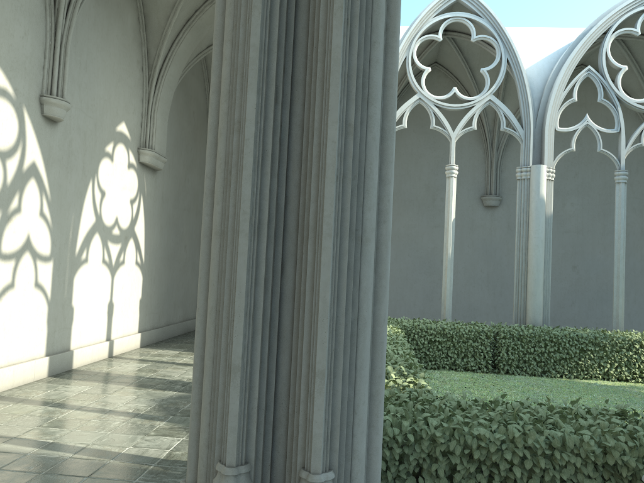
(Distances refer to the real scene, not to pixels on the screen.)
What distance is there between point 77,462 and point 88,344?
509cm

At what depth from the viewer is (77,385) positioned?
25.6 feet

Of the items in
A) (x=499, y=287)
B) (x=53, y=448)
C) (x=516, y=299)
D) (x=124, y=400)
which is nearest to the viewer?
(x=53, y=448)

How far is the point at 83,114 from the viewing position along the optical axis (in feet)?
29.8

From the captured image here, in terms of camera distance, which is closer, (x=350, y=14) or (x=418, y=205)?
(x=350, y=14)

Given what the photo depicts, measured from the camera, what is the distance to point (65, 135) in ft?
28.2

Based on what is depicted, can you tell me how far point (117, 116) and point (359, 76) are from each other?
8.52 meters

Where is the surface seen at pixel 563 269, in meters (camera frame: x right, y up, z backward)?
(6.56, -0.76, -15.12)

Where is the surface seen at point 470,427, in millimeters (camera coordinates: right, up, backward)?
(915, -1147, -3430)

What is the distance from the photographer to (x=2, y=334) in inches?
288

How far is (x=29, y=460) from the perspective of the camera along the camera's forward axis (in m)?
4.85

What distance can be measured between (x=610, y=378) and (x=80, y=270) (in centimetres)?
930

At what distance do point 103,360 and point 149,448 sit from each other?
515 cm

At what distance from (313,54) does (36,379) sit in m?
7.15

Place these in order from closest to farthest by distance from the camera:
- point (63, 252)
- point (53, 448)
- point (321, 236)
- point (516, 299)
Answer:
1. point (321, 236)
2. point (53, 448)
3. point (63, 252)
4. point (516, 299)

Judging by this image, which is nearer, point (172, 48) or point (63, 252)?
point (63, 252)

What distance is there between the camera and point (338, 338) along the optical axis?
275 centimetres

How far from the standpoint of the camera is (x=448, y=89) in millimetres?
15669

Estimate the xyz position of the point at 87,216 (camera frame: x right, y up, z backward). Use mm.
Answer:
(-3933, 417, -9363)

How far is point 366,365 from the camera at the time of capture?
9.41 feet

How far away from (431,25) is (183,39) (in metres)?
5.14

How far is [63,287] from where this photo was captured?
8.72 meters

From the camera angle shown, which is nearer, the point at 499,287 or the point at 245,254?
the point at 245,254
